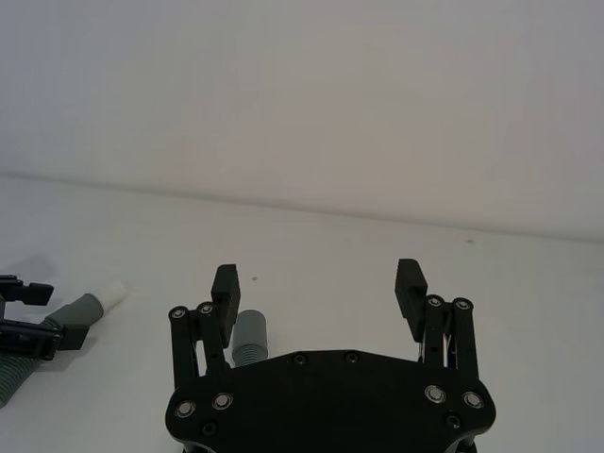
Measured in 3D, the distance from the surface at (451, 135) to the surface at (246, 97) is 23 cm.
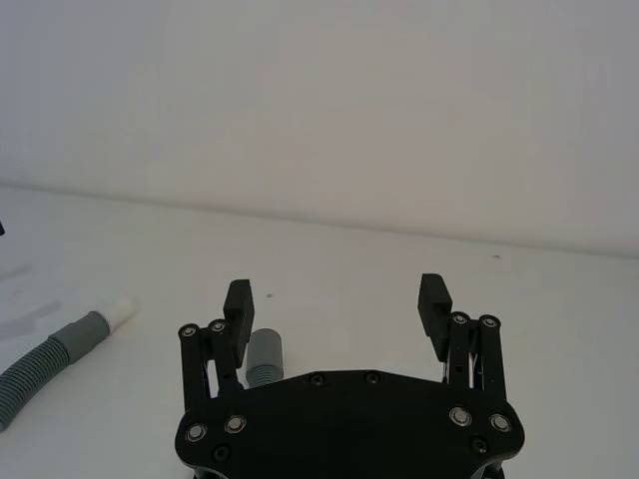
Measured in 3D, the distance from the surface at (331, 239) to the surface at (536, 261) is 23 cm.
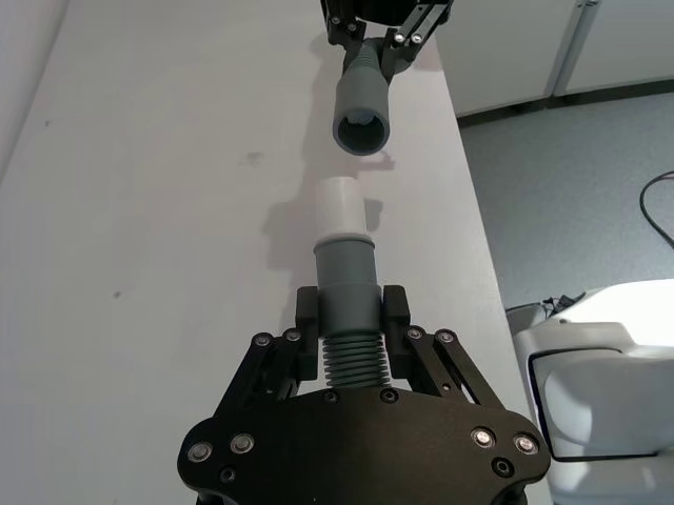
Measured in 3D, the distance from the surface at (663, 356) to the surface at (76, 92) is 83 cm.
